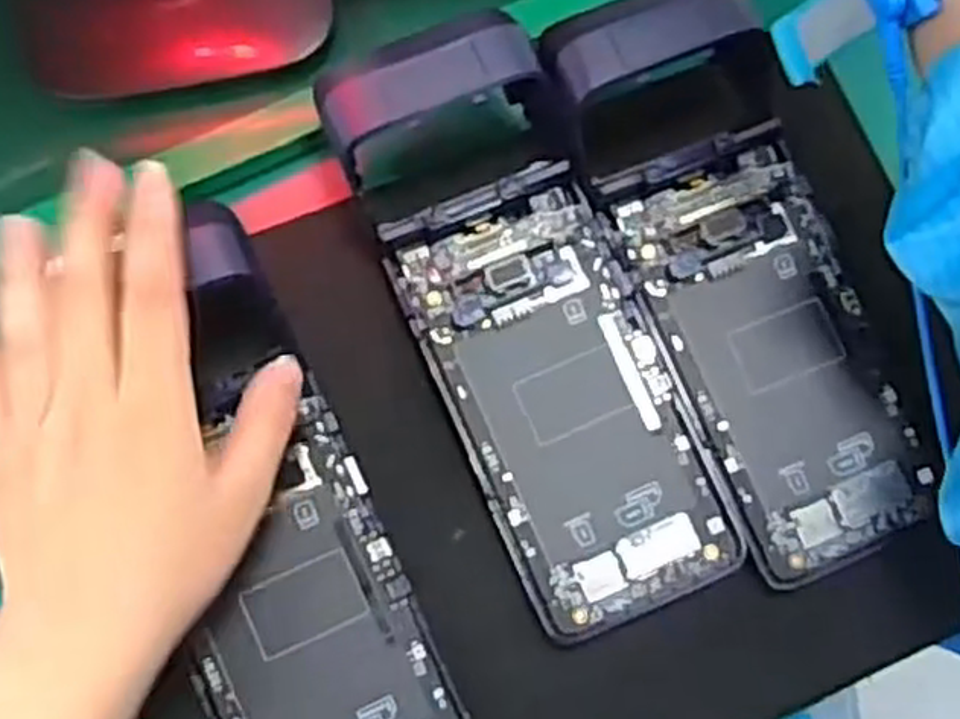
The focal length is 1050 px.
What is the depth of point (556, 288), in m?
0.364
